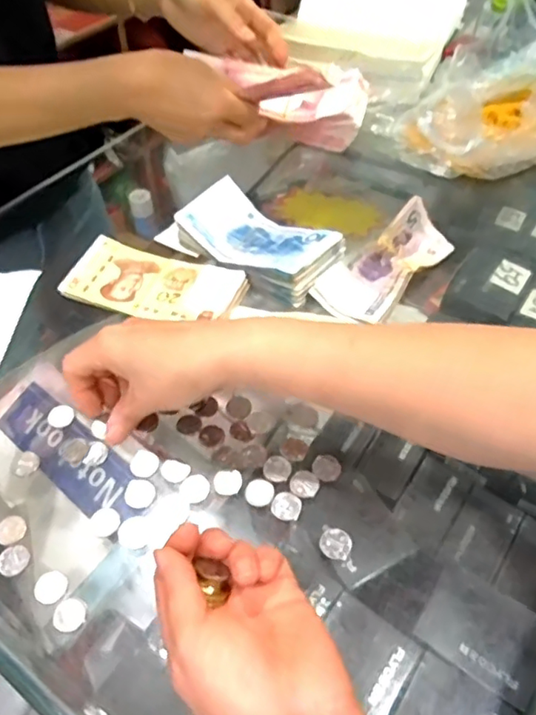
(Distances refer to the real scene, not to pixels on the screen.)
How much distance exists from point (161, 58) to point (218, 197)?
13.0 cm

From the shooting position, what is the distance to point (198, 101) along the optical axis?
52.5cm

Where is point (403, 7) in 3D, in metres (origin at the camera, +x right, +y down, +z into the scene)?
(0.203, -0.523, 0.852)

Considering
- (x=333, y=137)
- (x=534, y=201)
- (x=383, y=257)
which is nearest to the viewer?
(x=383, y=257)

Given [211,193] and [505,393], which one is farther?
[211,193]

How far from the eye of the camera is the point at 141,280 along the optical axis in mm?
493

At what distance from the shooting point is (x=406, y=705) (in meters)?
0.351

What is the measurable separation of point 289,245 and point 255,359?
188 mm

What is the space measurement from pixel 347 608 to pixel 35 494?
30.0 centimetres

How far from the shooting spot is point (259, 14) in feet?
2.111

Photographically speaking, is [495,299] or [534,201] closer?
[495,299]

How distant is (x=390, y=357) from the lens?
0.326 meters

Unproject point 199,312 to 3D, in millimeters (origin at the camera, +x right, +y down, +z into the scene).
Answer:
(-56, -36, 464)

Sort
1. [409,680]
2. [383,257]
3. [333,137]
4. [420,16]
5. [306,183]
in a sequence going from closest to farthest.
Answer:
[409,680]
[383,257]
[333,137]
[420,16]
[306,183]

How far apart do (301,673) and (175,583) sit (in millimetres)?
74

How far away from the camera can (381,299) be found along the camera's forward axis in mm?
471

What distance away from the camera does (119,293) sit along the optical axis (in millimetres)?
481

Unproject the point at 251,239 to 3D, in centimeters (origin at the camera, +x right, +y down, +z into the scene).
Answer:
(-1.5, -10.7, 51.8)

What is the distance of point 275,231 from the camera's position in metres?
0.521

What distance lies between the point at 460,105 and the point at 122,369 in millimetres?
418

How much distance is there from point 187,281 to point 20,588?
0.270 meters

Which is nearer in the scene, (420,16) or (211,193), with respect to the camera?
(211,193)

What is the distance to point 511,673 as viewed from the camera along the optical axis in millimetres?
363
